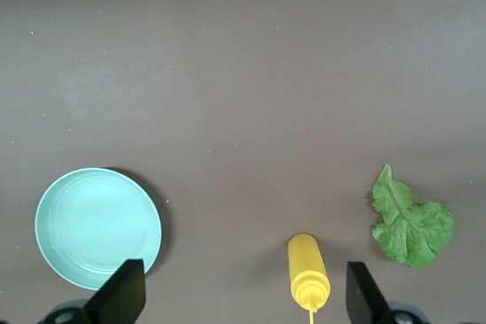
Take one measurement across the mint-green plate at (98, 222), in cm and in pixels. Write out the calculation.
True size ≈ 19.2 cm
Edges: (39, 246), (153, 206)
Apparent size = √((153 − 39)² + (246 − 206)²) = 121 px
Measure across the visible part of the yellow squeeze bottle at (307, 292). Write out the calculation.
True size ≈ 4.6 cm
Edges: (293, 297), (330, 286)
Apparent size = √((330 − 293)² + (297 − 286)²) = 39 px
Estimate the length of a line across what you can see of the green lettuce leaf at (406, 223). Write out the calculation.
True size ≈ 13.6 cm
Edges: (374, 199), (441, 249)
Apparent size = √((441 − 374)² + (249 − 199)²) = 84 px
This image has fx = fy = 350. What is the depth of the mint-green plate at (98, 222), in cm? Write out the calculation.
Depth = focal length × true size / apparent size = 350 × 19.2 / 121 = 55.5 cm
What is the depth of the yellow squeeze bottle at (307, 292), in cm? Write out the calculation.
Depth = focal length × true size / apparent size = 350 × 4.6 / 39 = 41.3 cm
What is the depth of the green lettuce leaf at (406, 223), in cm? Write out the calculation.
Depth = focal length × true size / apparent size = 350 × 13.6 / 84 = 56.7 cm
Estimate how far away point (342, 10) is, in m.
0.508
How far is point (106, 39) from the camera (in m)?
0.520
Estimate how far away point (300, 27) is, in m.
0.512
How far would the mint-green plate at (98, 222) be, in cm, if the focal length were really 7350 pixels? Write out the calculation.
Depth = focal length × true size / apparent size = 7350 × 19.2 / 121 = 1166.3 cm
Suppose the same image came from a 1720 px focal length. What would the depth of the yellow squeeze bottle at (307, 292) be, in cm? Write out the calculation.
Depth = focal length × true size / apparent size = 1720 × 4.6 / 39 = 202.9 cm
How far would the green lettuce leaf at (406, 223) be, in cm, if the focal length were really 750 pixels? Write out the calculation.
Depth = focal length × true size / apparent size = 750 × 13.6 / 84 = 121.4 cm
